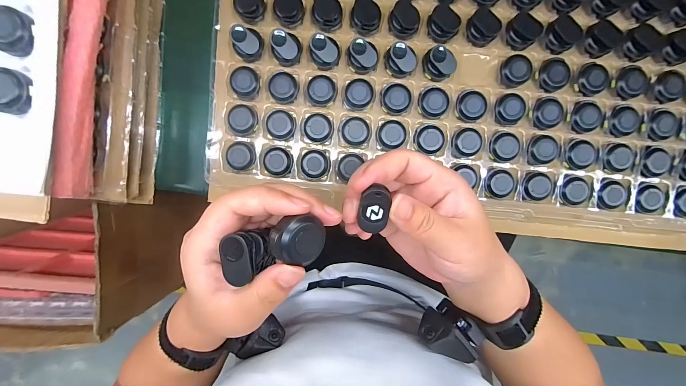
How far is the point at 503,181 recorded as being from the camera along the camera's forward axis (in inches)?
11.48

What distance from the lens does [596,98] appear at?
28.6 cm

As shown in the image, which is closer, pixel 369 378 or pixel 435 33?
pixel 369 378

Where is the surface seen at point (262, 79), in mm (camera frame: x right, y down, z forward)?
(-79, -112, 288)

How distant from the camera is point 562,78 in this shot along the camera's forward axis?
0.928 feet

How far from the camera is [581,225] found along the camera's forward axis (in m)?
0.302

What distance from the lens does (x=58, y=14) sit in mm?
213

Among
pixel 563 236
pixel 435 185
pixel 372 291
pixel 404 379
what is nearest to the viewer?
pixel 435 185

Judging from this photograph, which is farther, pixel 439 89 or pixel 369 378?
pixel 439 89

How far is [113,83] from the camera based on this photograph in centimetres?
25.9

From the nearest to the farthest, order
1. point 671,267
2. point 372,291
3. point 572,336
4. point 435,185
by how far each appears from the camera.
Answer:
point 435,185 < point 572,336 < point 372,291 < point 671,267

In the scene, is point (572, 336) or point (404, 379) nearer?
point (404, 379)

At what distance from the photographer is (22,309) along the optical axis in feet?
1.687

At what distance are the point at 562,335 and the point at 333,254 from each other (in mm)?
269

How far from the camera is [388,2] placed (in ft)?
0.914

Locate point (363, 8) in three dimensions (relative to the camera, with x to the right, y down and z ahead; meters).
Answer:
(0.019, -0.176, 0.280)

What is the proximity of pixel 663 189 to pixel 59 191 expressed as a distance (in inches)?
21.58

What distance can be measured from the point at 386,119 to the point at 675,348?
60.27 inches

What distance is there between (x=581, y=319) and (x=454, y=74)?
132.4 centimetres

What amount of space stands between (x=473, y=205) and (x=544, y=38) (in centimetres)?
21.1

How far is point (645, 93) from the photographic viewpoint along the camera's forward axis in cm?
28.8

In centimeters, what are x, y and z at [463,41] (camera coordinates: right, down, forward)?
(11.6, -14.6, 28.2)

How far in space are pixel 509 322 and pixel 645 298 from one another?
1.368 metres
